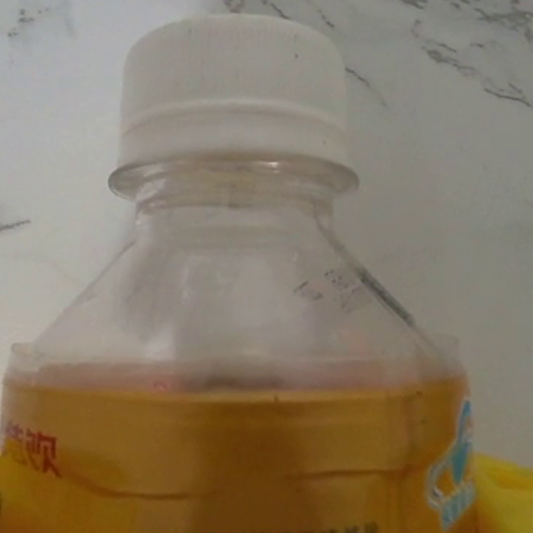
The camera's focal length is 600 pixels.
Query: Is the white cap seen at (220, 82) wider than what fits between fingers that open to 0.01 metres? True or false?
Result: True
Query: The bottle stays where it is. Does the white cap seen at (220, 82) need to move up or down in the image to get there?
Result: Down
